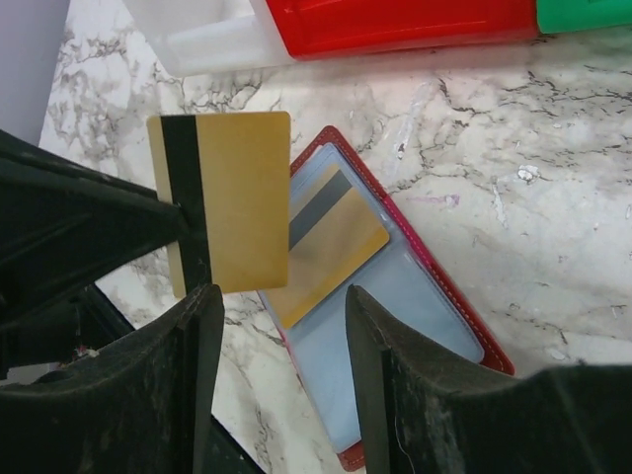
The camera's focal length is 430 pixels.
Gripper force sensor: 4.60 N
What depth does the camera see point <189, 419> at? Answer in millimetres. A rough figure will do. about 101 mm
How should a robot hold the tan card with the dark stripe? Grip it gently and keep it flat so that it doesn't bend or slip.
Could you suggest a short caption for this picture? Robot grippers handling striped tan cards
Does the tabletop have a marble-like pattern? Yes, the surface is pale with grey marble-like veining.
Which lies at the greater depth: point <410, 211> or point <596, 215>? point <410, 211>
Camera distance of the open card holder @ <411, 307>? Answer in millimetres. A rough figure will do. about 200 mm
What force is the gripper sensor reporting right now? The gripper force sensor reads 4.60 N.
